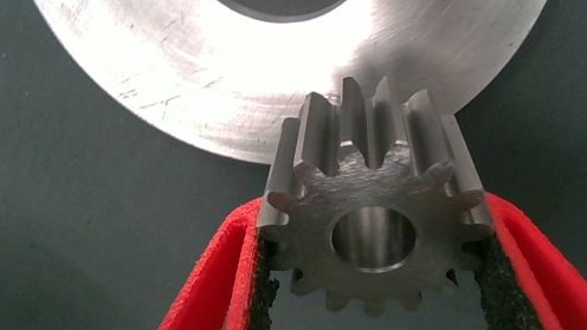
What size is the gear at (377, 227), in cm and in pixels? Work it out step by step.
Real size: about 4.4 cm
Endpoints: (327, 100), (409, 308)
Size in pixels = sqrt((409 - 327)^2 + (308 - 100)^2) = 224 px
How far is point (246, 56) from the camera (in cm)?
12.1
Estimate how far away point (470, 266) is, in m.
0.082
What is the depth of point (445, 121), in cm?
9.5
